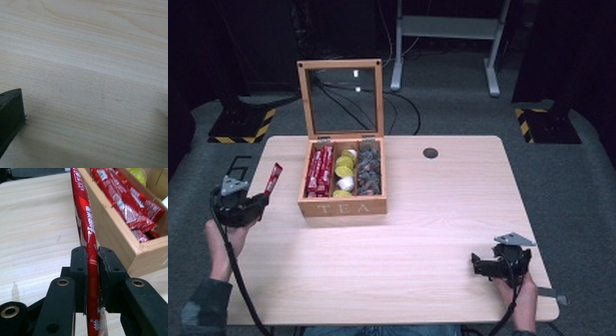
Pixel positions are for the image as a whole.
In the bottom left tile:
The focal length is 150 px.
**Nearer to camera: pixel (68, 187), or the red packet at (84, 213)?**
The red packet at (84, 213)

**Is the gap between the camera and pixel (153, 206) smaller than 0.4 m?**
Yes

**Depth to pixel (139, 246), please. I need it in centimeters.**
17.0 cm

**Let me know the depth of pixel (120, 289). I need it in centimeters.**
7.3 cm

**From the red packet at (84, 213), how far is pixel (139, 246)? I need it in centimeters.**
9.3 cm

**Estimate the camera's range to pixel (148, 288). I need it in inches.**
2.6 in

